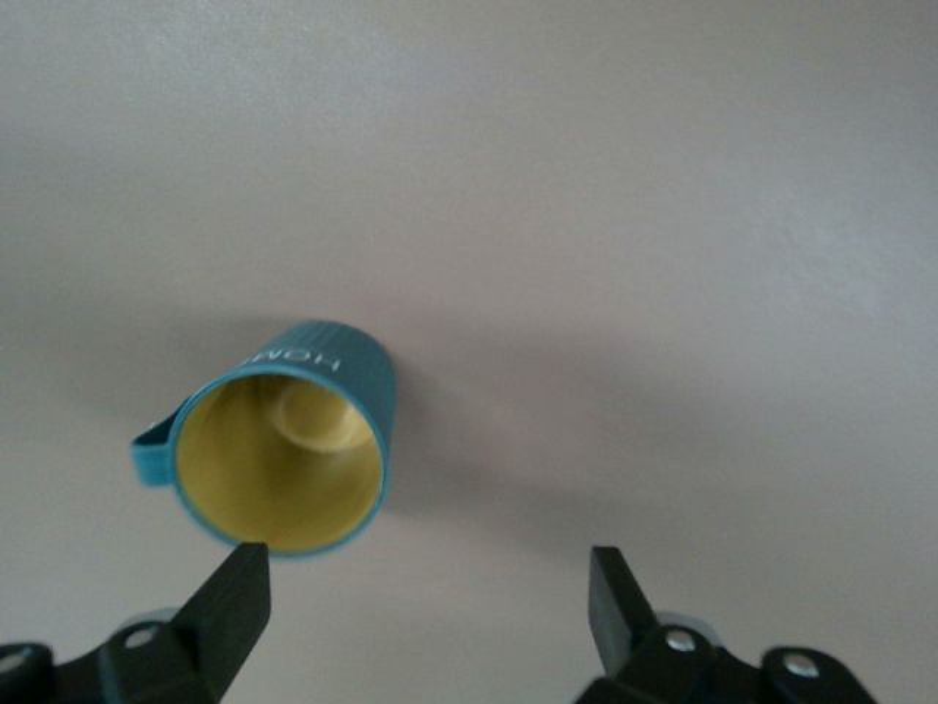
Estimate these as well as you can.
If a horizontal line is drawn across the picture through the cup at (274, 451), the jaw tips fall below it.
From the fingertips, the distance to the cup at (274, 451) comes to 0.158 m.
